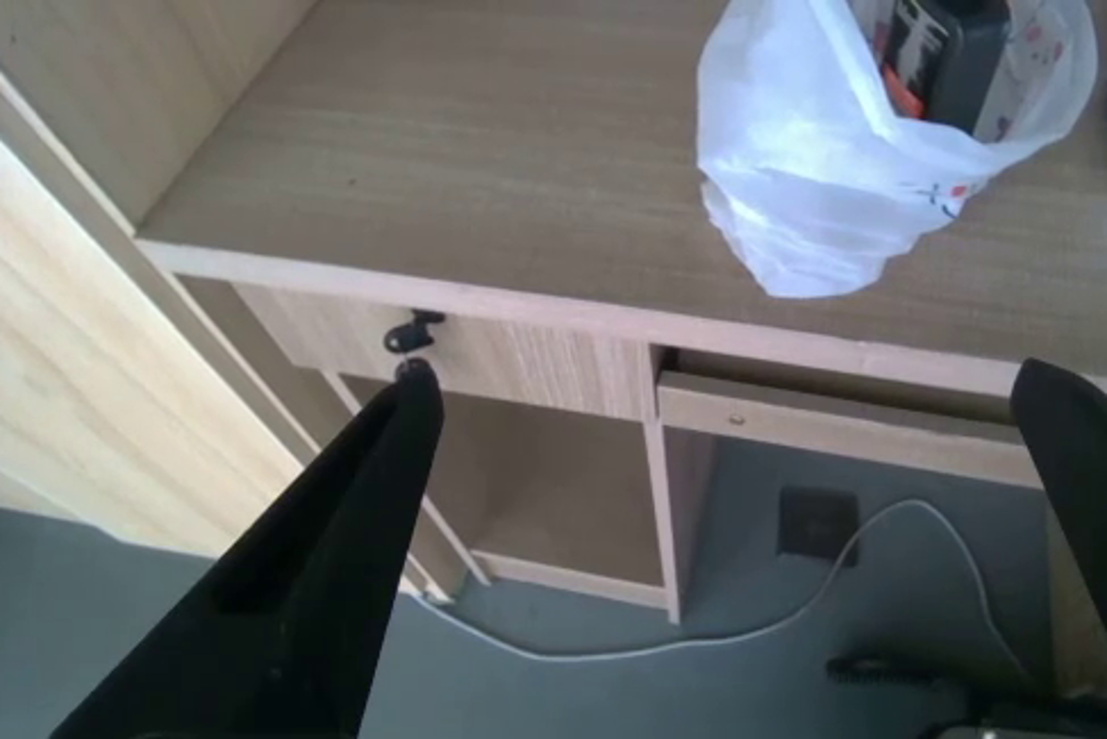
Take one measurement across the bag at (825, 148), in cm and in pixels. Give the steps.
Physical size ≈ 16.6 cm
Endpoints: (698, 148), (1037, 148)
Size in pixels = 1037 - 698 = 339 px
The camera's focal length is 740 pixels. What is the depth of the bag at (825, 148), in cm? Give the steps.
Distance from the camera = focal length * physical size / size in pixels = 740 * 16.6 / 339 = 36.2 cm
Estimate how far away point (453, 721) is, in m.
0.983
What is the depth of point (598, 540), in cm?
97.0
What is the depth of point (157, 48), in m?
0.447
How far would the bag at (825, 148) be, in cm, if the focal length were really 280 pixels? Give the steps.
Distance from the camera = focal length * physical size / size in pixels = 280 * 16.6 / 339 = 13.7 cm
